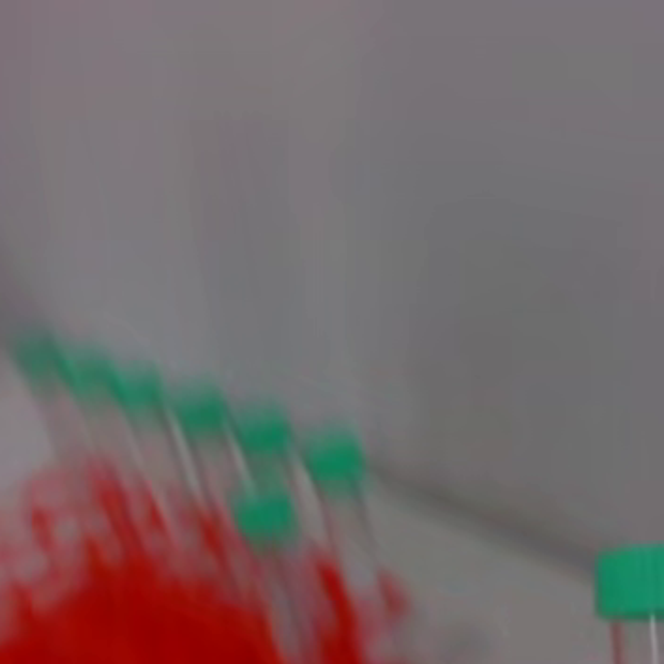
<question>In the real world, how wide is the green cap at (336,460)?</question>
<answer>About 2.1 cm.</answer>
<question>The green cap at (336,460) — depth?</question>
<answer>About 41.1 cm.</answer>
